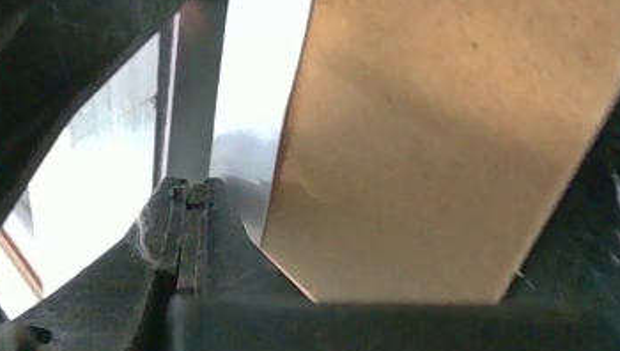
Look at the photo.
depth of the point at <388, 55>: 10.1cm
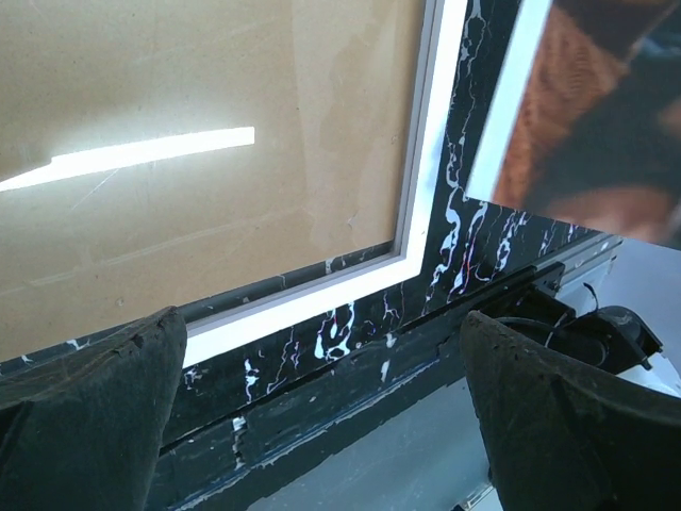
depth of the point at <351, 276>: 33.9cm
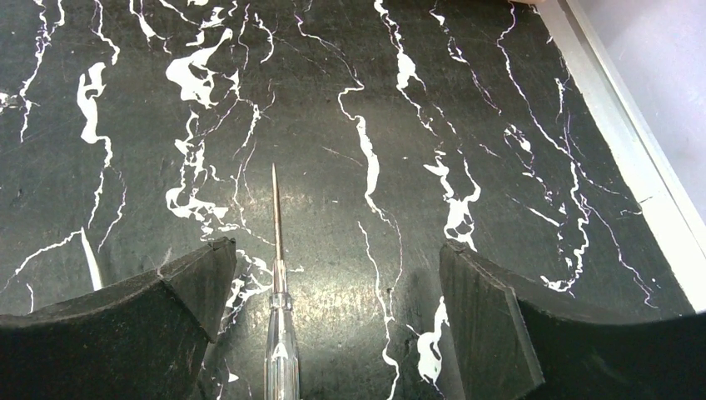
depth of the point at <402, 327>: 16.5cm
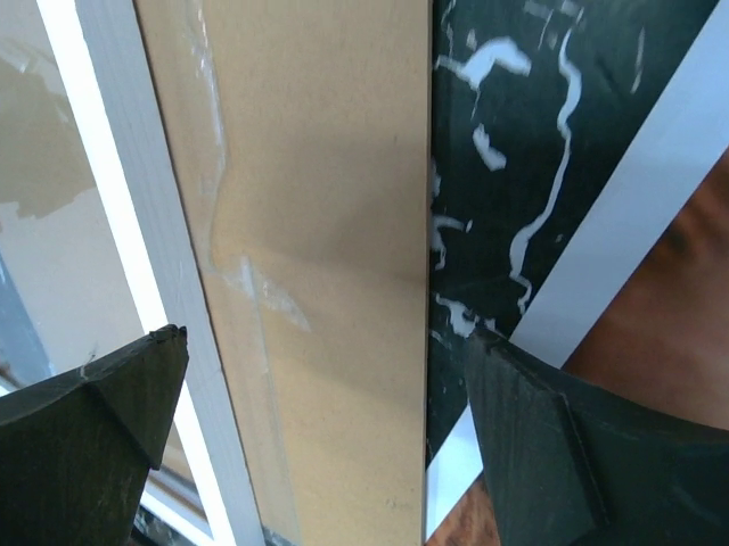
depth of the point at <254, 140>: 15.9cm
